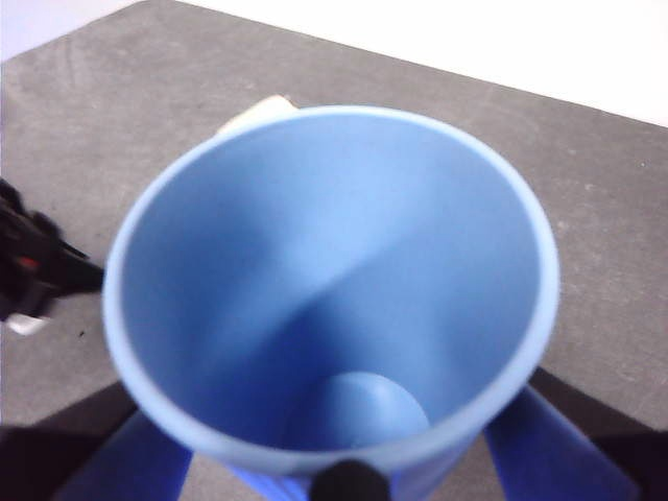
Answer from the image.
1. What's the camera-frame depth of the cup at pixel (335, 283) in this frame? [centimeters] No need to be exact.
~14 cm
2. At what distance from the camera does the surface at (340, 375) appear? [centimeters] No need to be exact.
~20 cm
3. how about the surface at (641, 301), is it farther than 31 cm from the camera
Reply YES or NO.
YES
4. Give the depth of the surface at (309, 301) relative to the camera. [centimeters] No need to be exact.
~14 cm
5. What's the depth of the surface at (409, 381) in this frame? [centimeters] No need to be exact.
~16 cm
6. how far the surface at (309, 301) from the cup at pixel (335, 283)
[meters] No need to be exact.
~0.01 m
